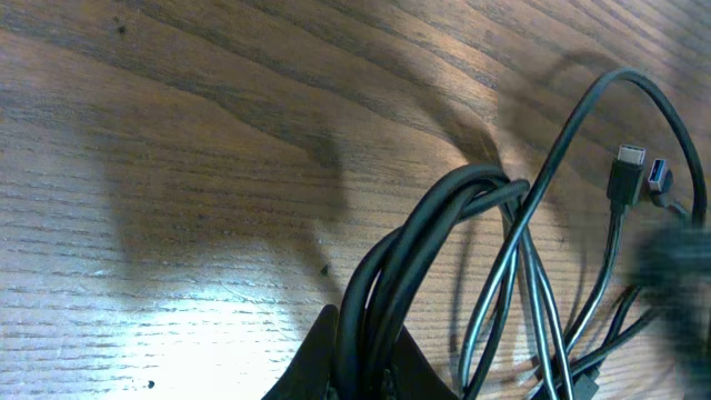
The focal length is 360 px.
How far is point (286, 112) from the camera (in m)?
0.11
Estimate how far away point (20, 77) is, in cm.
8.4
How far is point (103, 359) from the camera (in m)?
0.10
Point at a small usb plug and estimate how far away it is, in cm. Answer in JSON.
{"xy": [628, 168], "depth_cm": 16.9}
